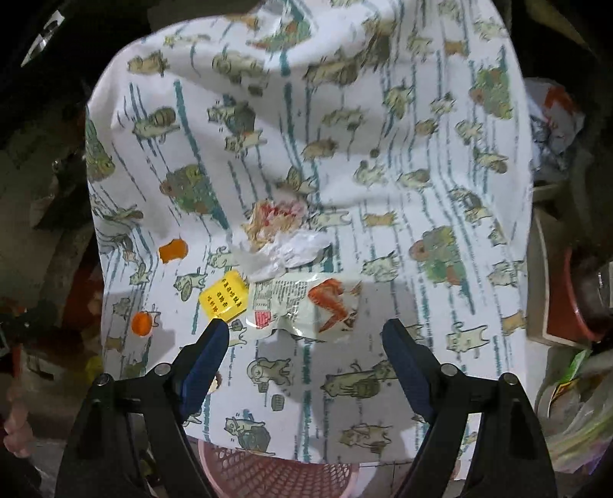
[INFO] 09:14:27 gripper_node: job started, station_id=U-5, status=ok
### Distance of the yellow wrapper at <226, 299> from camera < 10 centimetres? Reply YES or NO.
NO.

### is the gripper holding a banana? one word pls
No

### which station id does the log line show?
The log line shows station id U-5.

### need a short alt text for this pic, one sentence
A black two-fingered gripper reaches toward wrappers and small orange items lying on a patterned white sheet.

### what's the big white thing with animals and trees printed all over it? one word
Cloth

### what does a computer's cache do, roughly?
It keeps recently or often used data somewhere quick to reach so the computer doesn't have to fetch it from slower storage each time.

